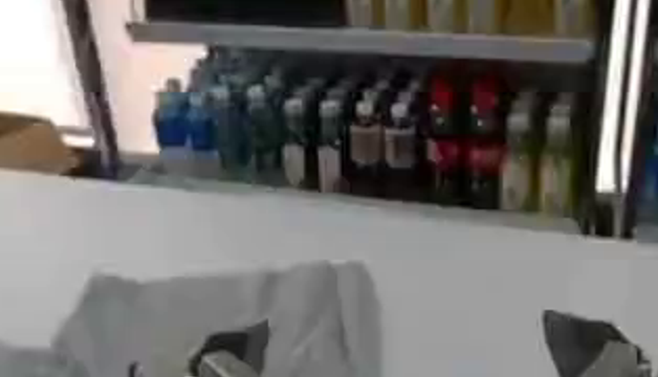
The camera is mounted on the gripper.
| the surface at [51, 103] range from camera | 8.1 ft |
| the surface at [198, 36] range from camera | 4.4 ft |
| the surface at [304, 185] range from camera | 4.6 ft |
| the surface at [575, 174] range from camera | 3.9 ft |
